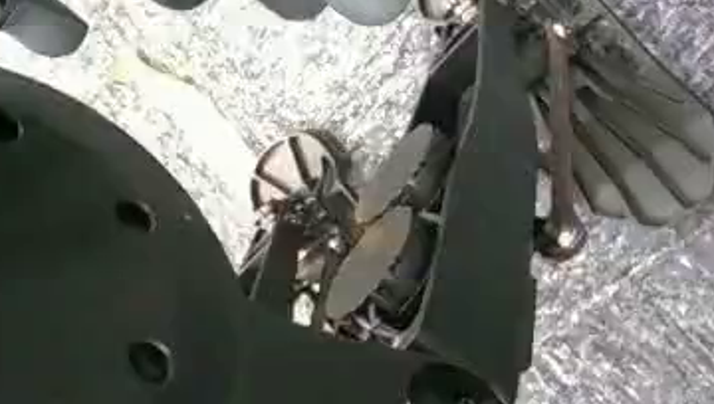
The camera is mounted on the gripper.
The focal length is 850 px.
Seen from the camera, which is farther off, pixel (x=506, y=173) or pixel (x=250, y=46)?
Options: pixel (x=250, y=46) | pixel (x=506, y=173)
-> pixel (x=250, y=46)
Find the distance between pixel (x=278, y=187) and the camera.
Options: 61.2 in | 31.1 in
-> 31.1 in
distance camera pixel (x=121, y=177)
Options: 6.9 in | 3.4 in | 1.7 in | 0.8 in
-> 6.9 in
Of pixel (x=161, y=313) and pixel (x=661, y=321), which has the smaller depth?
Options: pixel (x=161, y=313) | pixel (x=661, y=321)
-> pixel (x=161, y=313)
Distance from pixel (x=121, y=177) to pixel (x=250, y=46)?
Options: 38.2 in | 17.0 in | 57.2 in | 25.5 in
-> 25.5 in
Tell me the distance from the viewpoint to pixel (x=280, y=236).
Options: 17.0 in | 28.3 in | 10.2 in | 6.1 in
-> 28.3 in
